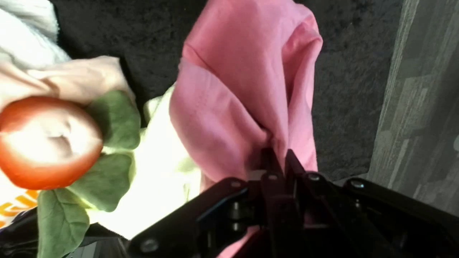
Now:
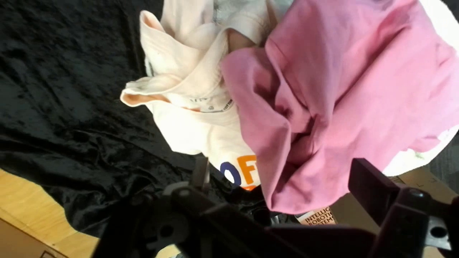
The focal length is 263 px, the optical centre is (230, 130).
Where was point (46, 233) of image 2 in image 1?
out of view
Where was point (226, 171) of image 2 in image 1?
out of view
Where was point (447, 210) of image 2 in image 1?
on the gripper
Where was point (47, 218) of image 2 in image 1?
out of view
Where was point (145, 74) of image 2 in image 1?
out of view
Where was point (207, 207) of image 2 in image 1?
on the gripper
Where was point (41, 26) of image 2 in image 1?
out of view
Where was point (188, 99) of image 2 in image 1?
out of view
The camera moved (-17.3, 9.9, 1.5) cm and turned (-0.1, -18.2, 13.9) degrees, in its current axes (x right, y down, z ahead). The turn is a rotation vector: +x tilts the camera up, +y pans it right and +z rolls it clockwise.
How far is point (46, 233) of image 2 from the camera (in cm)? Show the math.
Match in image 1: out of view, so can't triangulate
Depth by eye ~ 48.3 cm
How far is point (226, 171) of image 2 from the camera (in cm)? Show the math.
Match in image 1: out of view, so can't triangulate
Depth by eye ~ 33.5 cm
